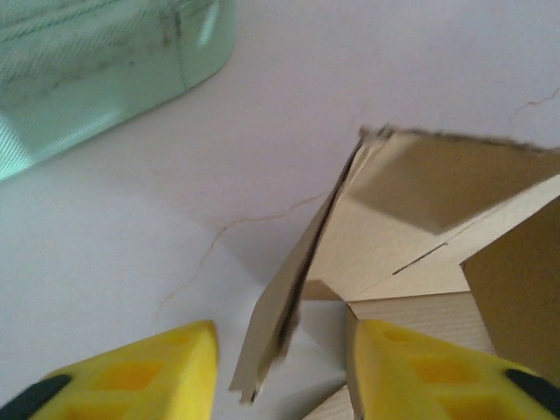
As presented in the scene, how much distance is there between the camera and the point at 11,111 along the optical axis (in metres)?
0.136

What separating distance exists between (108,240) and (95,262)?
0.044 ft

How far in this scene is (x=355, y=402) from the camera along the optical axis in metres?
0.208

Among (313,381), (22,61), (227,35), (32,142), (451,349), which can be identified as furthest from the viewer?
(313,381)

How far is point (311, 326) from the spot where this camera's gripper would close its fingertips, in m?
0.126

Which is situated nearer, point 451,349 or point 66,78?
point 451,349

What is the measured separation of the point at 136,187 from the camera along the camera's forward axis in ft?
0.652

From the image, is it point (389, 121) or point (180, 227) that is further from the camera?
point (389, 121)

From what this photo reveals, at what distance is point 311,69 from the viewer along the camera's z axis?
230 millimetres

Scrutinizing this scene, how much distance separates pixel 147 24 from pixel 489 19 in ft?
0.872

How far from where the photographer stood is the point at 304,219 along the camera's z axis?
218mm

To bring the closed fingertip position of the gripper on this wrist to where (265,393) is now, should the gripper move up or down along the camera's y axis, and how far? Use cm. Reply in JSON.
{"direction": "down", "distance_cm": 7.4}

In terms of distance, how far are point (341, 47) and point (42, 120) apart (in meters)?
0.186

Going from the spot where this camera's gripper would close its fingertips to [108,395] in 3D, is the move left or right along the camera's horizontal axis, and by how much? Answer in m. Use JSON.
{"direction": "left", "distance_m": 0.031}

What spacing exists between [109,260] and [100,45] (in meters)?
0.113

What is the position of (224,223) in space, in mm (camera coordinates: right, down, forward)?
(-34, 8, 207)

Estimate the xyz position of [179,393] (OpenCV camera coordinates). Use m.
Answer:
(-0.018, 0.033, 0.062)

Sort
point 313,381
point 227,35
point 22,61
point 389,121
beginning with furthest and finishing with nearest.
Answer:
point 389,121 → point 313,381 → point 227,35 → point 22,61

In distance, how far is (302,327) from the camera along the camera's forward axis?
210 mm

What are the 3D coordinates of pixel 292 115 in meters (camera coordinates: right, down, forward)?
(0.008, -0.061, 0.224)

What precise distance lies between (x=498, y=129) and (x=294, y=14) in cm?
17.3

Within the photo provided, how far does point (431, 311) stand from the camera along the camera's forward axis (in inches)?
8.62

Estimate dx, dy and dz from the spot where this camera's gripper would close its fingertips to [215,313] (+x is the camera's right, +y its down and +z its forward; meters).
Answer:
(-0.039, 0.026, 0.107)

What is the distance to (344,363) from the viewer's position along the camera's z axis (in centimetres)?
21.4

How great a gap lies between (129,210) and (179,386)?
0.506 feet

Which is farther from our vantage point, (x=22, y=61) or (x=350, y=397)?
(x=350, y=397)

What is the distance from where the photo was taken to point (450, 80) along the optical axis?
253 millimetres
